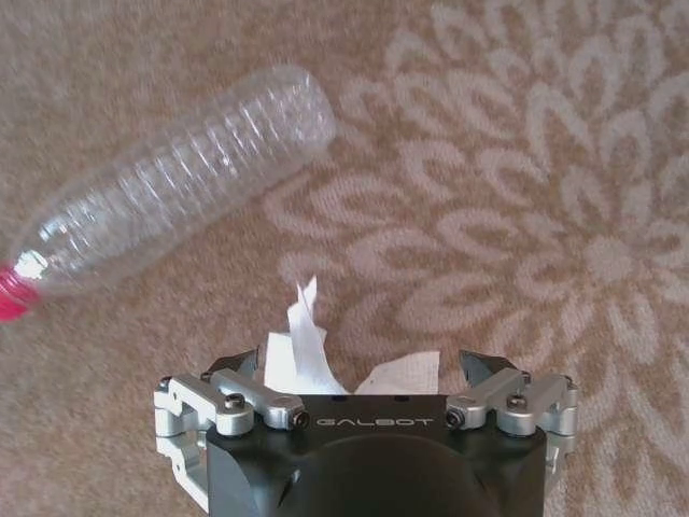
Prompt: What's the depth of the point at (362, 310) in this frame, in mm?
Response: 270 mm

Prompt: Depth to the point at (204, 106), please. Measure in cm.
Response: 30 cm

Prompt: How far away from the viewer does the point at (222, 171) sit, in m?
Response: 0.29 m

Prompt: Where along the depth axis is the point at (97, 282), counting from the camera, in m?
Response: 0.28 m

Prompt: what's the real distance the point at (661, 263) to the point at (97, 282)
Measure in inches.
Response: 14 in

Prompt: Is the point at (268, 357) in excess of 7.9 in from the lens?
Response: Yep

